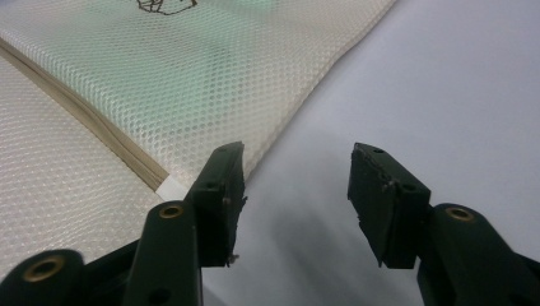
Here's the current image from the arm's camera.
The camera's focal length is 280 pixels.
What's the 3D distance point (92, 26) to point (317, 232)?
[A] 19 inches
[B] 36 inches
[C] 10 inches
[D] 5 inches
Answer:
C
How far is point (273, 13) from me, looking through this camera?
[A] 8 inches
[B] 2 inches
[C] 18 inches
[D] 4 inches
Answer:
A
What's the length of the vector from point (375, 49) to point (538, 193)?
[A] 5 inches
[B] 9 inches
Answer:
A
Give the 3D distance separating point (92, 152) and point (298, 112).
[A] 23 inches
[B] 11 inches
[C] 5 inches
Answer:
C
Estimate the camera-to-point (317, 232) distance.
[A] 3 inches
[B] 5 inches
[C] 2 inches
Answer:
B
